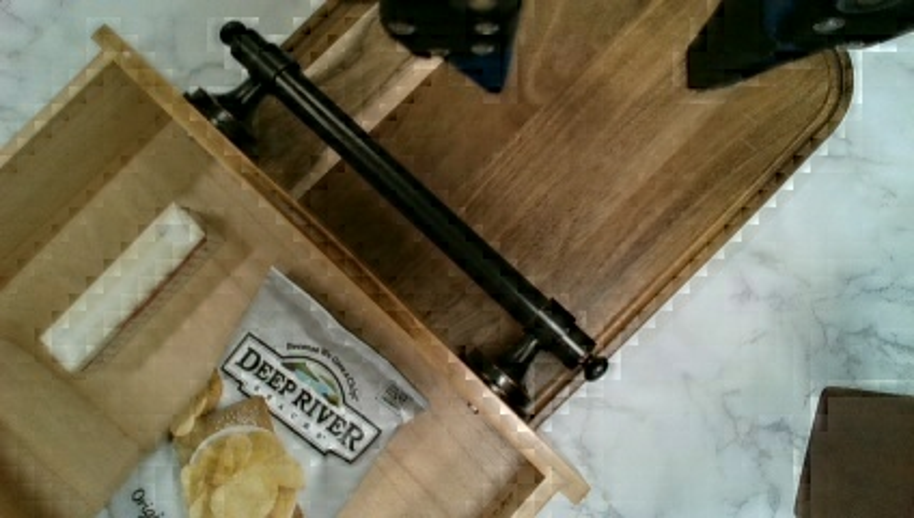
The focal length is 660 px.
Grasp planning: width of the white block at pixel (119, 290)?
1.2 inches
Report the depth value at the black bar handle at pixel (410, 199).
15.0 inches
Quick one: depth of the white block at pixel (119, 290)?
15.7 inches
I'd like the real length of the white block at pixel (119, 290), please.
4.4 inches
